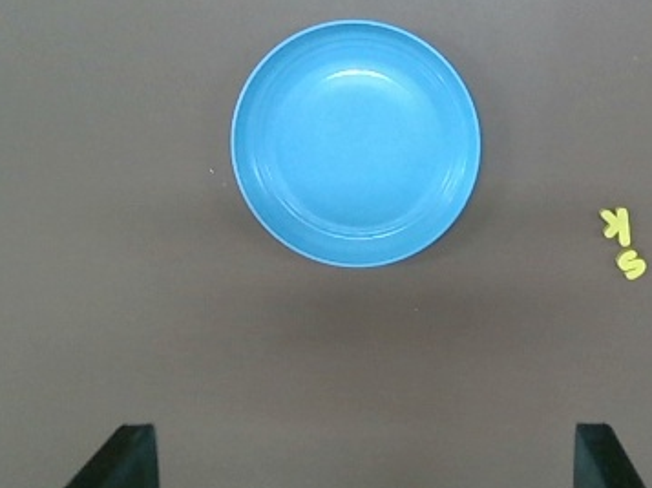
Input: Would you mind estimating how wide the blue plate is? No need to be exact.
Output: ~20 centimeters
Input: what depth is the blue plate at
No need to be exact.
Output: ~58 centimeters
